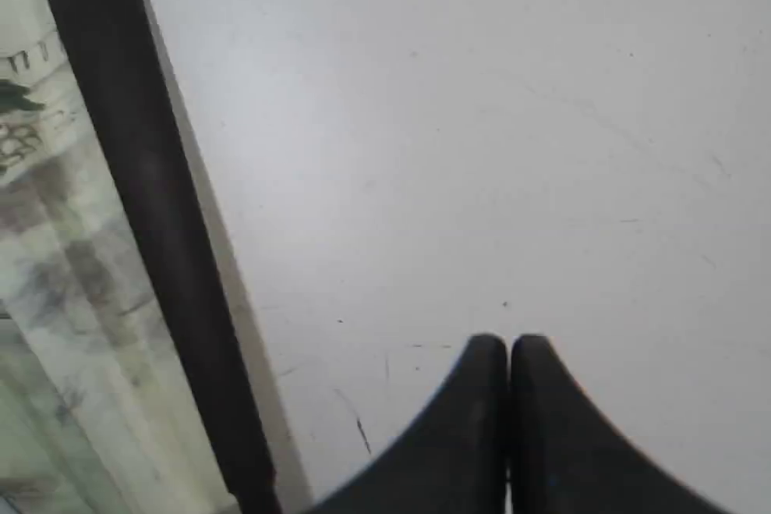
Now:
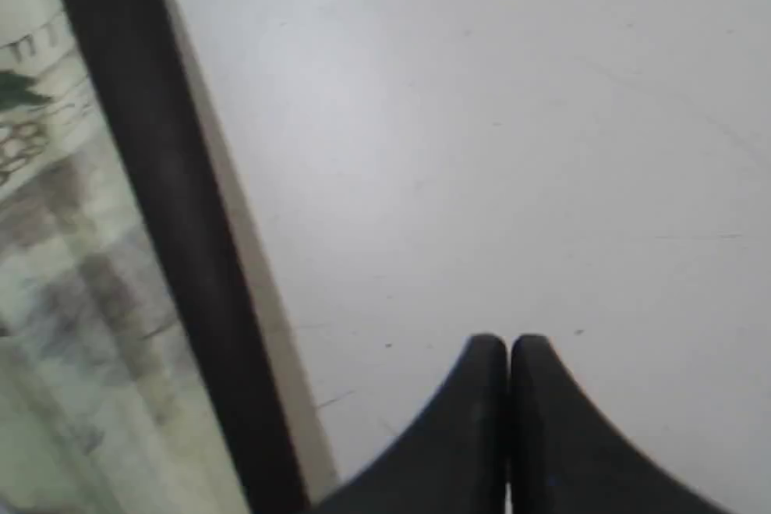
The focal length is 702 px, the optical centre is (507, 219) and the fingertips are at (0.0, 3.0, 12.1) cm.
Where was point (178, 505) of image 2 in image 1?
[151, 456]
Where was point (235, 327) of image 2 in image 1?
[205, 303]
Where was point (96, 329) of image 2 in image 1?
[80, 305]
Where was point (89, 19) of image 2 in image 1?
[78, 37]
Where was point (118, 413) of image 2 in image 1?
[98, 376]
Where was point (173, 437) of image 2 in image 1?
[147, 398]
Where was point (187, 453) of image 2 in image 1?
[158, 413]
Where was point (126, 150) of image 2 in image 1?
[109, 152]
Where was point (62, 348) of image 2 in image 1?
[49, 320]
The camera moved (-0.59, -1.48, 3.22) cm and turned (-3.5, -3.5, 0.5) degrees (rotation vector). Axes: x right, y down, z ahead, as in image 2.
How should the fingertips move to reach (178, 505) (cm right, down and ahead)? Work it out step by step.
Same point in image 1: (151, 456)
Lens distortion: small
With the camera's turn undone = (151, 456) rotated by (3.5, 3.5, -0.5) degrees = (211, 406)
Shift in y = 406 − 505 = -99 px
Pixels from centre = 406 − 219 = 187 px
Depth = (focal length × move down − pixels from centre × move ahead) ÷ shift = (702 × (-1.48) − 187 × 3.22) ÷ (-99) = (-1038.96 − 602.14) ÷ (-99) = -1641.1 ÷ (-99) = 16.6 cm
Right of the camera = (x − centre x) × depth ÷ focal length = (178 − 507) × 16.6 ÷ 702 = -7.8 cm
Down from the camera = (y − centre y) × depth ÷ focal length = (505 − 219) × 16.6 ÷ 702 = 6.8 cm
Offset = (right, down, depth) − fingertips = (-7.8, 6.8, 16.6) − (0.0, 3.0, 12.1) = (-7.8, 3.8, 4.5) cm
Between the fingers? no
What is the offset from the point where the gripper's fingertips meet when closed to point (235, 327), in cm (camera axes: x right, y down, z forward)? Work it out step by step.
Same point in image 1: (205, 303)
Lens distortion: small
With the camera's turn undone = (205, 303) rotated by (3.5, 3.5, -0.5) degrees = (257, 261)
Shift in y = 261 − 327 = -66 px
Pixels from centre = 261 − 219 = 42 px
Depth = (focal length × move down − pixels from centre × move ahead) ÷ shift = (702 × (-1.48) − 42 × 3.22) ÷ (-66) = (-1038.96 − 135.24) ÷ (-66) = -1174.2 ÷ (-66) = 17.8 cm
Right of the camera = (x − centre x) × depth ÷ focal length = (235 − 507) × 17.8 ÷ 702 = -6.9 cm
Down from the camera = (y − centre y) × depth ÷ focal length = (327 − 219) × 17.8 ÷ 702 = 2.7 cm
Offset = (right, down, depth) − fingertips = (-6.9, 2.7, 17.8) − (0.0, 3.0, 12.1) = (-6.9, -0.3, 5.7) cm
Between the fingers? no
